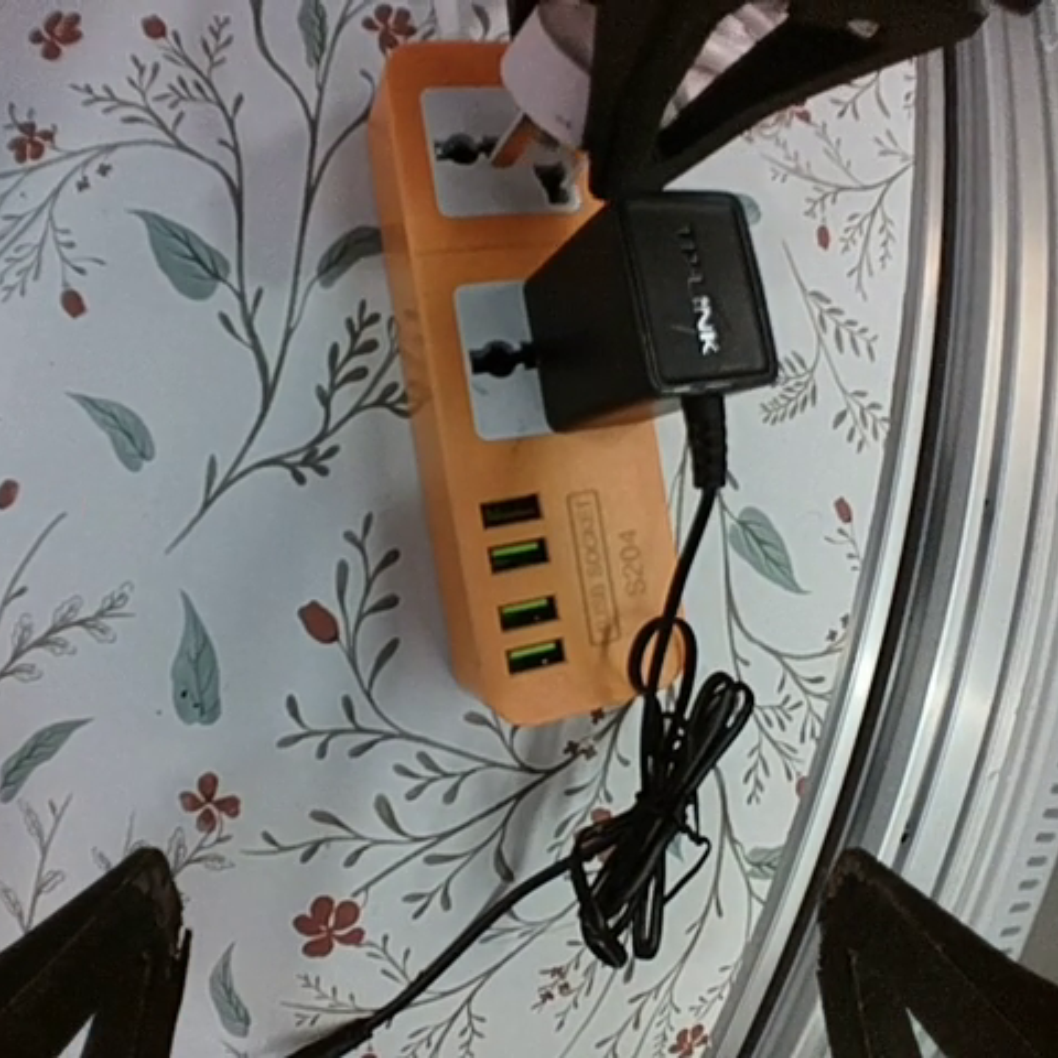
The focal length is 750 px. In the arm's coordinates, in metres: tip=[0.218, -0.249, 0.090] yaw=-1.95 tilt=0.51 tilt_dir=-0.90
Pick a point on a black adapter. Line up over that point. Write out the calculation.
Black adapter: at (649, 318)
Going straight down, the gripper lands at: (403, 732)
Offset right in the image ≈ 0.027 m
Offset up in the image ≈ 0.084 m
Image right, in the arm's axes = (cos(yaw), sin(yaw)) = (cos(-1.95), sin(-1.95)) = (-0.370, -0.929)
Image up, in the arm's axes = (-sin(yaw), cos(yaw)) = (0.929, -0.370)
Move = offset right × image right + offset up × image up = 0.027 × (-0.370, -0.929) + 0.084 × (0.929, -0.370) = (0.068, -0.056) m
New position = tip + move = (0.218, -0.249) + (0.068, -0.056) = (0.286, -0.305) m
Length of the move = √(0.068² + (-0.056)²) = 0.088 m
Lined up before moving (within 0.02 m)? 0.088 ≥ 0.02, so no
